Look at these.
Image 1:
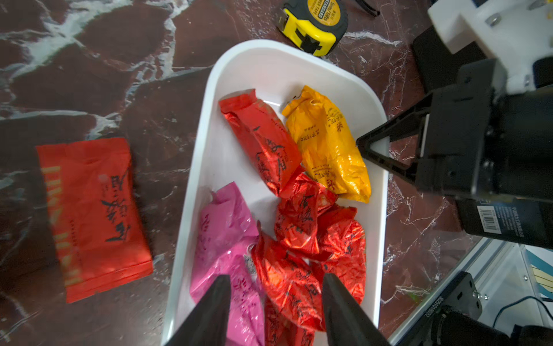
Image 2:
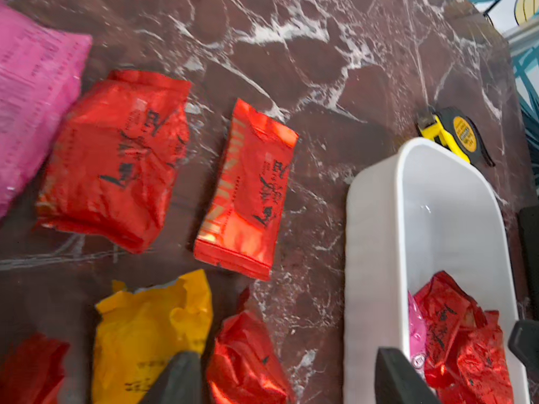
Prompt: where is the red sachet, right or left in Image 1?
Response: left

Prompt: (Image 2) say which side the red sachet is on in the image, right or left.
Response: left

